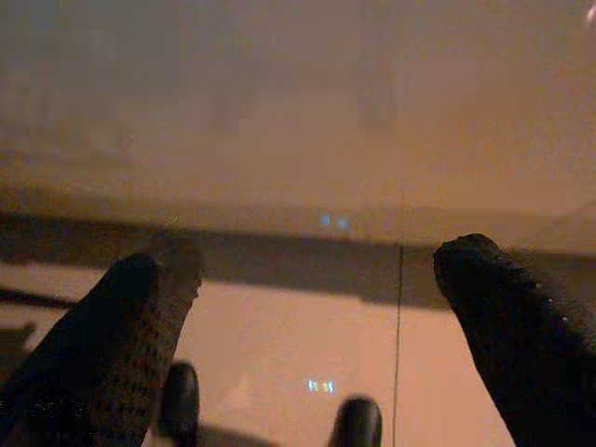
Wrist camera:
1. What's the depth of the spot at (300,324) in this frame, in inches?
The camera is 26.6in from the spot at (300,324).
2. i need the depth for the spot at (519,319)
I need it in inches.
Around 2.7in.
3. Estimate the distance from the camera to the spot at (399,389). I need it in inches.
Estimated at 24.2in.
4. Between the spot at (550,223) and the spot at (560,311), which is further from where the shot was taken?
The spot at (550,223) is the farther one.
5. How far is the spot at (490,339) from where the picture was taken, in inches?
3.1in, roughly.
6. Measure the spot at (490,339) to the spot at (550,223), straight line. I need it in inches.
They're about 19.5in apart.
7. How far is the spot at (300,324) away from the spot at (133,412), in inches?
About 24.8in.
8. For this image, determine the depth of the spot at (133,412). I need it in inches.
Somewhere near 2.6in.
